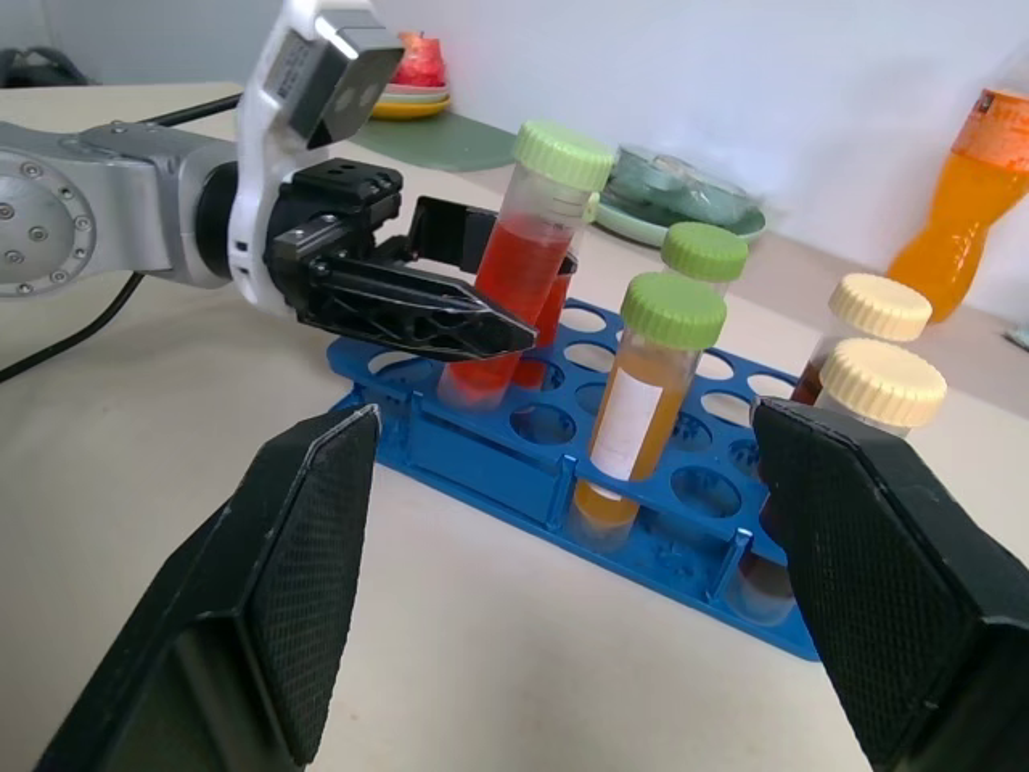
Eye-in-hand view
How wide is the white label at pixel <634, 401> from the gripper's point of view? 1.6 centimeters, roughly.
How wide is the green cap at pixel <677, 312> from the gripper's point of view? 3.2 centimeters, roughly.
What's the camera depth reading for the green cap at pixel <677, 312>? Approximately 20.0 centimeters.
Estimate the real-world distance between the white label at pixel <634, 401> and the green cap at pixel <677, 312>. Just about 3.5 centimeters.
